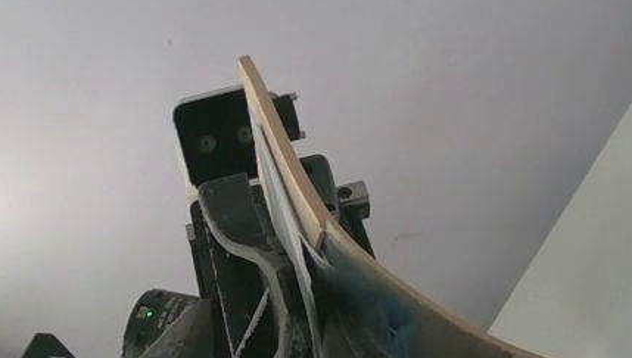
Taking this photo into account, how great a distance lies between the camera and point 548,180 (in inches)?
28.76

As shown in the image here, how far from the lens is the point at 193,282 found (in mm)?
790

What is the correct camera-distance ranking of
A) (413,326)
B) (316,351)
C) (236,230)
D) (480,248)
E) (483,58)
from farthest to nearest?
(480,248), (483,58), (236,230), (316,351), (413,326)

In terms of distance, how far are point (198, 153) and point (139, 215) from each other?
20.00 inches

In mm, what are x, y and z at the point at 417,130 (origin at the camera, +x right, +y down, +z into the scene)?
(110, -52, 720)

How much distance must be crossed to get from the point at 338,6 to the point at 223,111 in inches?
16.76

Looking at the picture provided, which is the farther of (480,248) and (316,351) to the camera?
(480,248)

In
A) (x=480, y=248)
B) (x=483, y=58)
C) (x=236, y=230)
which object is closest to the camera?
(x=236, y=230)

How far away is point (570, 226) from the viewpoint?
642 mm

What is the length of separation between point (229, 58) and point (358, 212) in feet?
1.53

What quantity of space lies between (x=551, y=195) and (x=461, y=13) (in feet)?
0.74

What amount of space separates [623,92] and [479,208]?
189 millimetres

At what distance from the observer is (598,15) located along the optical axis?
0.67m

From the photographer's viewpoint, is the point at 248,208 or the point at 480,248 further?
the point at 480,248

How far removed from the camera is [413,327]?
0.384 ft

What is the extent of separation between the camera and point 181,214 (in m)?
0.76

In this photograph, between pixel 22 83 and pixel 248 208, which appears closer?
pixel 248 208

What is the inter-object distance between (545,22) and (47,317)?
2.293ft

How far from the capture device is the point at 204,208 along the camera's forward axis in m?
0.25

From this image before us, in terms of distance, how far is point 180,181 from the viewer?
2.458ft

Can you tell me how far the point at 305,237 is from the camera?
0.14 metres

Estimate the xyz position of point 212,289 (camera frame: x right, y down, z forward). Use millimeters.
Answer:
(-41, 44, 248)

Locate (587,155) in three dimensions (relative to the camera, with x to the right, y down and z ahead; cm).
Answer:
(29.4, -2.4, 71.8)
